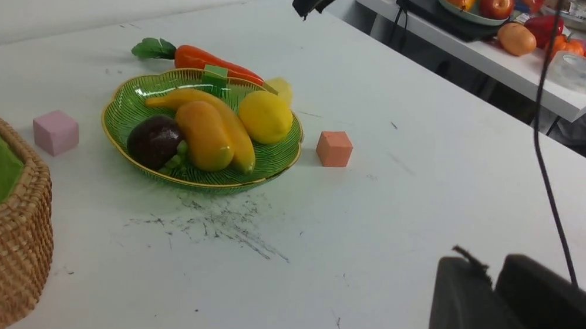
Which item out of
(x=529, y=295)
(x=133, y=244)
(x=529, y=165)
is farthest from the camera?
(x=529, y=165)

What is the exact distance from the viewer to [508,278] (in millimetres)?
106

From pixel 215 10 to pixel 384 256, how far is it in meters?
0.63

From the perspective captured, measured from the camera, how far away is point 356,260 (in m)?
0.59

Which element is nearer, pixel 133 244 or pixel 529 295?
pixel 529 295

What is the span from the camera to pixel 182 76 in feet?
2.45

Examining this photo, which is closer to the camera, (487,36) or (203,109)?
(203,109)

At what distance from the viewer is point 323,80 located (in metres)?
0.91

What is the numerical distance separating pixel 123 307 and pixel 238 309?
0.10 m

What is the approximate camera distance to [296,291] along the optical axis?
0.54 meters

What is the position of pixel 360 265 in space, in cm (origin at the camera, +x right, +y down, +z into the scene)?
(7.4, 11.2, 58.8)

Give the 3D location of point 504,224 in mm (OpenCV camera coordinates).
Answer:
(279, 79, 710)

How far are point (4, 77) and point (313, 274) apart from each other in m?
0.49

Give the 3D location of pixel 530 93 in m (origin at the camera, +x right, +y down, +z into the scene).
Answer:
(0.511, -0.153, 1.158)

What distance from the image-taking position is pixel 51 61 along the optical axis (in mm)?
759

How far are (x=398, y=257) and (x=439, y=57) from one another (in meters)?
0.84

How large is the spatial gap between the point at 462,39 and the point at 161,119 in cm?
88.3

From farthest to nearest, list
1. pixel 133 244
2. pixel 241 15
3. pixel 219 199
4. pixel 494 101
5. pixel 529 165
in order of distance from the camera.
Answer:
pixel 494 101
pixel 241 15
pixel 529 165
pixel 219 199
pixel 133 244

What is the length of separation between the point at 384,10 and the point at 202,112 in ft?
2.82

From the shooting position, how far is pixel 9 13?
768mm

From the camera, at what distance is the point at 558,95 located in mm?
1124

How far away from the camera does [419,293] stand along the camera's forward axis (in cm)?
57.6

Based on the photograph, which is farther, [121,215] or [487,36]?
[487,36]
